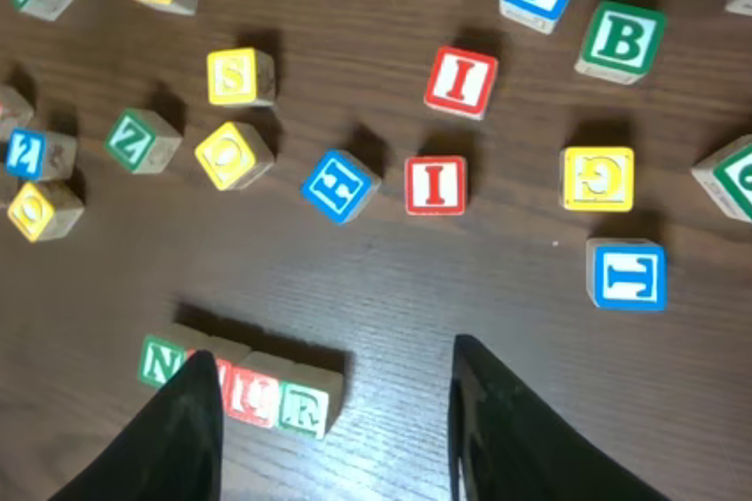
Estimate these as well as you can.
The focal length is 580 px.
How do I get the green-edged cube @ (625, 32) to the location of the yellow-faced cube @ (597, 166)? Answer in camera directions: left/right, up/down, forward/back. Report lengths in millimeters.
11 mm left, 63 mm down, 5 mm forward
In terms of width, is the yellow-faced cube @ (597, 166) smaller than 60 mm? (Y/N)
Y
